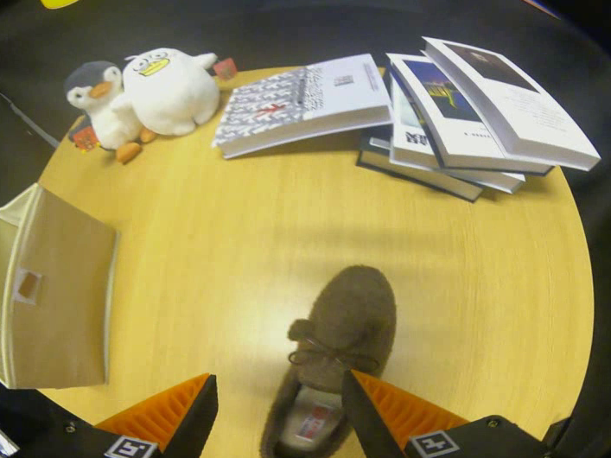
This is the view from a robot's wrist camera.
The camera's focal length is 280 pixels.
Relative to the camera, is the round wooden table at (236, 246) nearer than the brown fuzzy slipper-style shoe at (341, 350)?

no

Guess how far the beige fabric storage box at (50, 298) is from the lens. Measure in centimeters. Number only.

21.3

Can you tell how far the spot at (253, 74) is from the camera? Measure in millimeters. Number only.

513

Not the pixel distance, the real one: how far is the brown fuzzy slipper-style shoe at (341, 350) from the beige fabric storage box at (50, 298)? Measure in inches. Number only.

12.5

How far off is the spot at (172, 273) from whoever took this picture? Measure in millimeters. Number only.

329

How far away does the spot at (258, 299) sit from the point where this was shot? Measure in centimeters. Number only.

30.4

